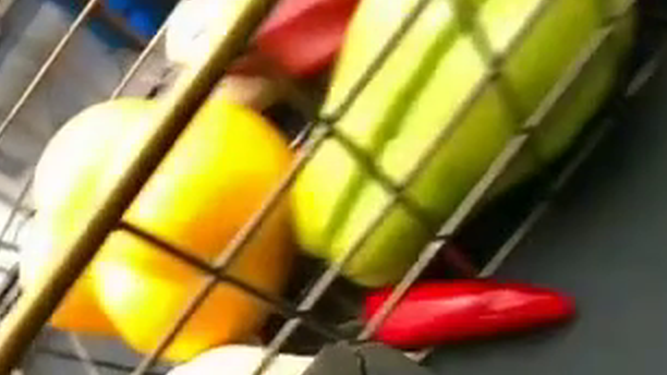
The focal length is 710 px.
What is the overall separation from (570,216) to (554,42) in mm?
46

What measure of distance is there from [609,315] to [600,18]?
0.069 meters

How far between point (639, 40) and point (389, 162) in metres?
0.081

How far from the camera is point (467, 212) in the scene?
0.595ft

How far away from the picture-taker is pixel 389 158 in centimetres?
17.5

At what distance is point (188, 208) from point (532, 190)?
9.4 cm

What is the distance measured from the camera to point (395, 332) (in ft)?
0.603

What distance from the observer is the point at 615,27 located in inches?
6.94

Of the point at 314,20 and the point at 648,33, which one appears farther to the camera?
the point at 314,20

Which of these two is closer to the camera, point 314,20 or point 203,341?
point 203,341

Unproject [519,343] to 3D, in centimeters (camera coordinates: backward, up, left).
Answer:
(-17.8, -3.9, -4.6)

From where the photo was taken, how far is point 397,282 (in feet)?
0.627

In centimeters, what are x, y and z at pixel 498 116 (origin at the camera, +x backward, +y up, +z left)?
(-17.2, 1.6, -3.8)

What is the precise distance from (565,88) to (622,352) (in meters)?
0.063

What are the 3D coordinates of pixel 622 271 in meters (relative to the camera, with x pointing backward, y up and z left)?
(-0.172, -0.020, -0.068)

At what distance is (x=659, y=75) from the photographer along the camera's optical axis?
0.633 feet

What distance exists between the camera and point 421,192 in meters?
0.176

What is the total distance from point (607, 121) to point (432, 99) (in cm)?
5.5

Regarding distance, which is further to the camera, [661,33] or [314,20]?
[314,20]

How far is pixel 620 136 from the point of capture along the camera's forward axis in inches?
7.49

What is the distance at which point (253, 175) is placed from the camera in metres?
0.197
